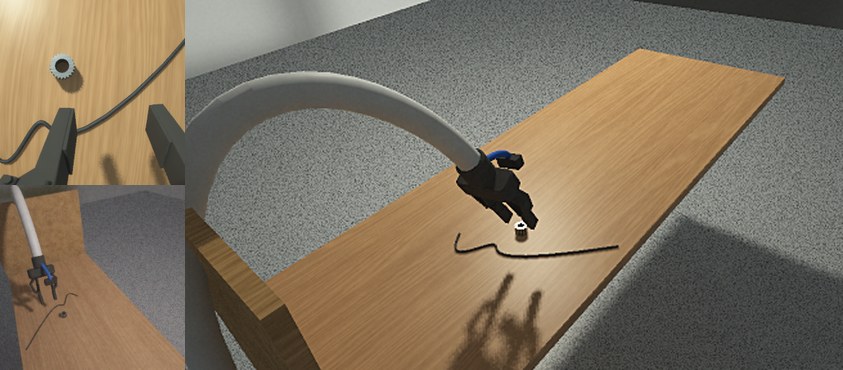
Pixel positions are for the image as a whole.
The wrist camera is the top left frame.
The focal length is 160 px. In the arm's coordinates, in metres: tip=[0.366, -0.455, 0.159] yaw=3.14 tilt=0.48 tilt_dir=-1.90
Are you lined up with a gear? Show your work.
Gear: pixel (62, 59)
Spot straight below the gripper: (94, 107)
Error right in the picture: about -0.038 m
Error up in the picture: about 0.058 m
Picture right, in the arm's axes = (cos(yaw), sin(yaw)) = (cos(3.14), sin(3.14)) = (-1.000, 0.002)
Picture up, in the arm's axes = (-sin(yaw), cos(yaw)) = (-0.002, -1.000)
Move = error right * picture right + error up * picture up = -0.038 * (-1.000, 0.002) + 0.058 * (-0.002, -1.000) = (0.038, -0.058) m
New position = tip + move = (0.366, -0.455) + (0.038, -0.058) = (0.404, -0.513) m
Distance to move = sqrt(0.038^2 + (-0.058)^2) = 0.069 m
Lined up (within 0.02 m)? 0.069 >= 0.02, so no
